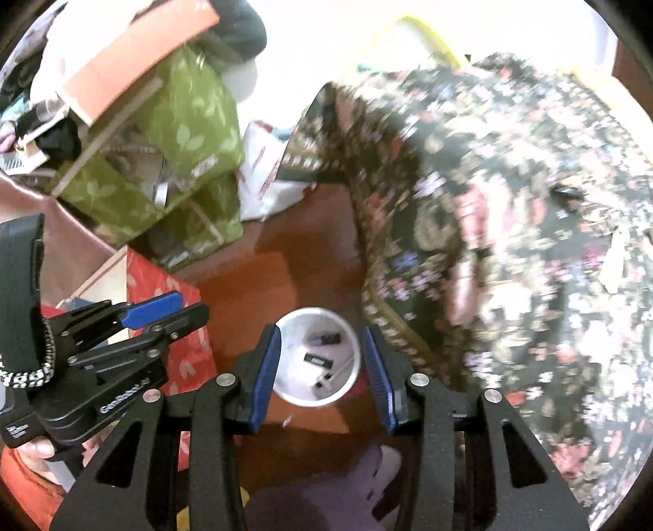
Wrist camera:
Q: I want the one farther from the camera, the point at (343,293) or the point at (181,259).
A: the point at (181,259)
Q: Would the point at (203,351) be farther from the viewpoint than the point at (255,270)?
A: no
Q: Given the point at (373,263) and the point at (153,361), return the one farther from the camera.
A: the point at (373,263)
